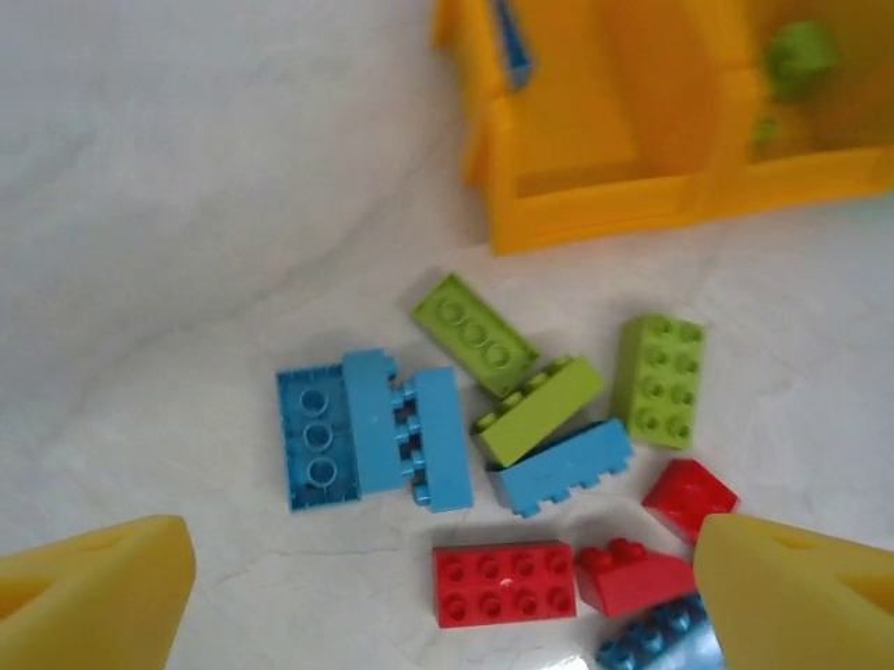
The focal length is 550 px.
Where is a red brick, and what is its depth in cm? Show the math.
Location: (503, 584)
Opposite edges: (434, 589), (572, 579)
Size in pixels = √((572 − 434)² + (589 − 579)²) = 138 px
Actual size ≈ 6.4 cm
Distance = focal length × actual size ÷ size in pixels = 550 × 6.4 ÷ 138 = 25.5 cm
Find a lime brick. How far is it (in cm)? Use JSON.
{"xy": [801, 56], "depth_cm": 31.8}
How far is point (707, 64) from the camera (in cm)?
25.8
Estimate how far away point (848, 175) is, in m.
0.298
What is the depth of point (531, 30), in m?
0.333
